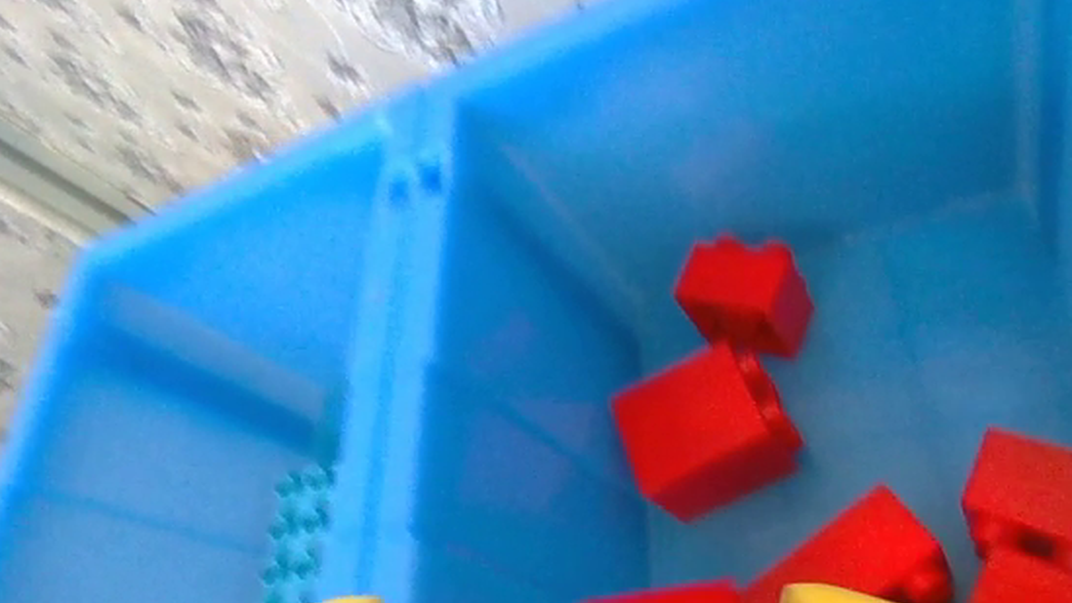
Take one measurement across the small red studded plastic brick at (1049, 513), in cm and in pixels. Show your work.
Physical size ≈ 2.3 cm
Opposite edges: (1038, 555), (1068, 449)
Size in pixels = √((1068 - 1038)² + (555 - 449)²) = 110 px
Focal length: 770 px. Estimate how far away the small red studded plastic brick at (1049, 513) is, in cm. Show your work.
Depth = focal length × physical size / size in pixels = 770 × 2.3 / 110 = 16.1 cm
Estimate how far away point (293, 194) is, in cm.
22.5
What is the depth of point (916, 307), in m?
0.224
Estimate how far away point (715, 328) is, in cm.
23.9
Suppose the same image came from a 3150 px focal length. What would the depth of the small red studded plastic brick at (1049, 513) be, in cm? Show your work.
Depth = focal length × physical size / size in pixels = 3150 × 2.3 / 110 = 65.9 cm
